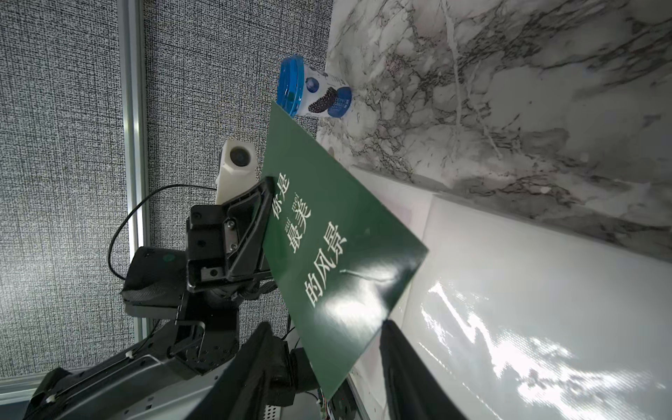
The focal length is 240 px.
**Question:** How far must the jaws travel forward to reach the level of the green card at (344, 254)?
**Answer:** approximately 25mm

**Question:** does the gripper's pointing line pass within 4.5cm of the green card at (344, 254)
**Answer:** yes

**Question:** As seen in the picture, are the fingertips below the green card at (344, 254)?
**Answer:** yes

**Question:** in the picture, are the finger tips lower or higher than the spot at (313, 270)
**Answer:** lower

